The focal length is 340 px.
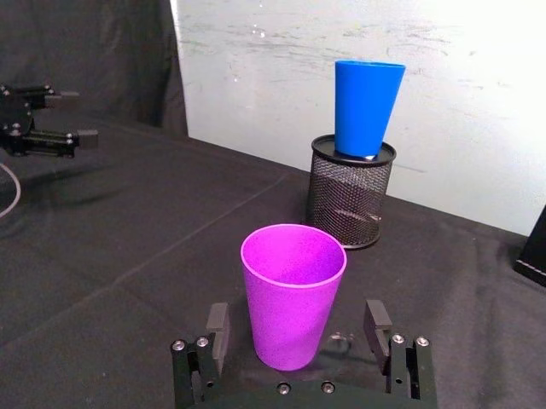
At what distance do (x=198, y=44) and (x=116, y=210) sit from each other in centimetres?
70.7

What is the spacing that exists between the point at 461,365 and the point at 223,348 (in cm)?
18.7

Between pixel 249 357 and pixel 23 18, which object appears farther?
pixel 23 18

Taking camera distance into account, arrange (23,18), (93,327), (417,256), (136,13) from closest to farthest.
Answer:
1. (93,327)
2. (417,256)
3. (23,18)
4. (136,13)

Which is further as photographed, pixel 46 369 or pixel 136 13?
pixel 136 13

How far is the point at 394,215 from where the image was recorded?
0.426m

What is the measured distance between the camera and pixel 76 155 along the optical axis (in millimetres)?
553

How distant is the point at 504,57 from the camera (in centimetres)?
55.2

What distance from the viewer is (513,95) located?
56.4cm

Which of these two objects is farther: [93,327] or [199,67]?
[199,67]

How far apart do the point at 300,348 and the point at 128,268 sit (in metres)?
0.181

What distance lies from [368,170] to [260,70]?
2.070 ft

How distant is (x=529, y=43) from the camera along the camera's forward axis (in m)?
0.528

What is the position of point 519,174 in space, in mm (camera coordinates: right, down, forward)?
(445, -56, 601)

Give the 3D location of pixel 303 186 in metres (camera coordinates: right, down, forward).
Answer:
(0.044, -0.027, 0.486)

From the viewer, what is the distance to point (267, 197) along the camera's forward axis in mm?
450

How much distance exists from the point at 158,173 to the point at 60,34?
497 millimetres

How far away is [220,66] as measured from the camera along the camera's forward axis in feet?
3.014

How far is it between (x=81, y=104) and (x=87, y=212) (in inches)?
21.50

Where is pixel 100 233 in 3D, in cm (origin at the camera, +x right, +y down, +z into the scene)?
(-18.4, 3.0, 35.6)

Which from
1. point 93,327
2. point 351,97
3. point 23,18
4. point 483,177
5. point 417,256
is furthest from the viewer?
point 23,18

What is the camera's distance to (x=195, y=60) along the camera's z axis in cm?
96.3

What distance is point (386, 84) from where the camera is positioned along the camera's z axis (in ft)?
0.936
